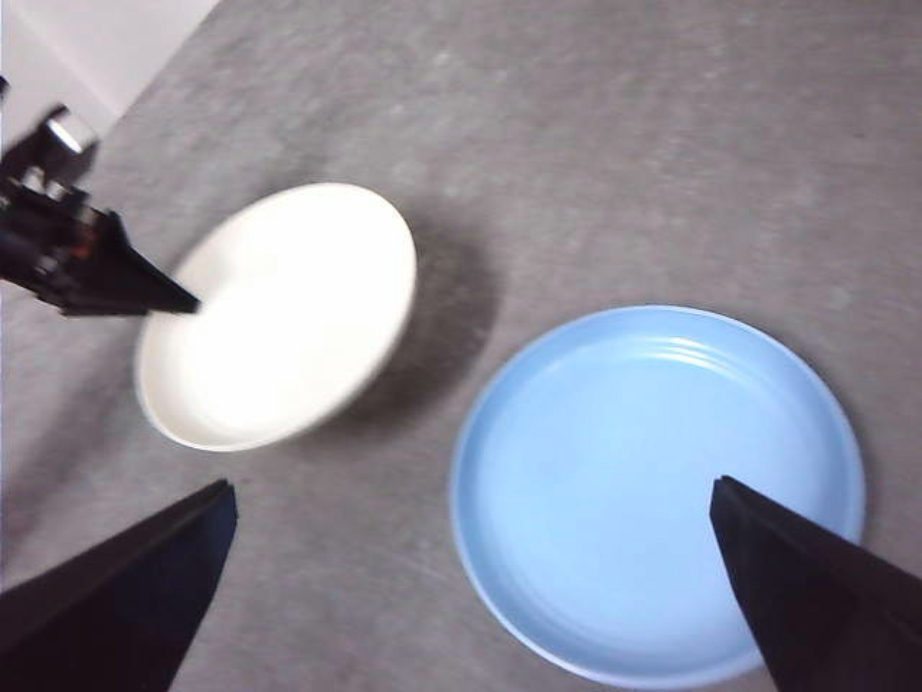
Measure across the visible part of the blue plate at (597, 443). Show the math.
True size ≈ 19.7 cm
Opposite edges: (528, 644), (770, 338)
Size in pixels = √((770 - 528)² + (644 - 338)²) = 390 px
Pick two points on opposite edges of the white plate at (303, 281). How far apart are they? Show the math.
True size ≈ 19.9 cm
Opposite edges: (165, 432), (391, 205)
Size in pixels = √((391 - 165)² + (432 - 205)²) = 320 px
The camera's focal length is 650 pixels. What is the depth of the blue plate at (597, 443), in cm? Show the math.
Distance from the camera = focal length × true size / size in pixels = 650 × 19.7 / 390 = 32.8 cm
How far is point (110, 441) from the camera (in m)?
0.502
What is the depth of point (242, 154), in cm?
64.9
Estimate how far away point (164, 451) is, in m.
0.476
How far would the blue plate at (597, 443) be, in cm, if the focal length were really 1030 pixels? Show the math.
Distance from the camera = focal length × true size / size in pixels = 1030 × 19.7 / 390 = 52.0 cm
